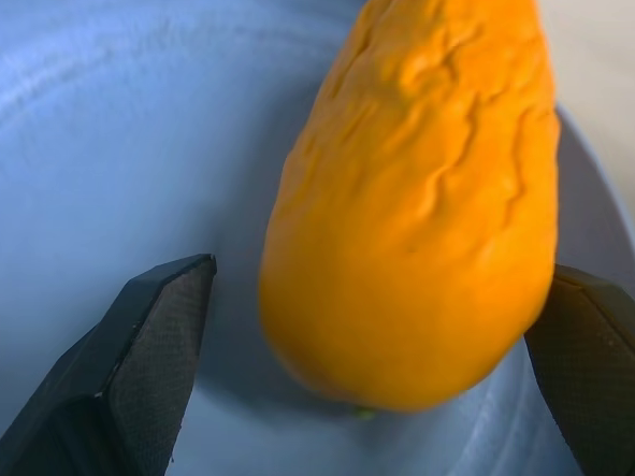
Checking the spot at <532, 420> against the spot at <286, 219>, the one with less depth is the spot at <286, 219>.
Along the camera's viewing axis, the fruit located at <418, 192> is 6 centimeters out.
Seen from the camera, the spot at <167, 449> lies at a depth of 7 centimeters.
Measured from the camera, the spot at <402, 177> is 7 centimeters away.
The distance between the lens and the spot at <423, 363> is 6 centimeters.
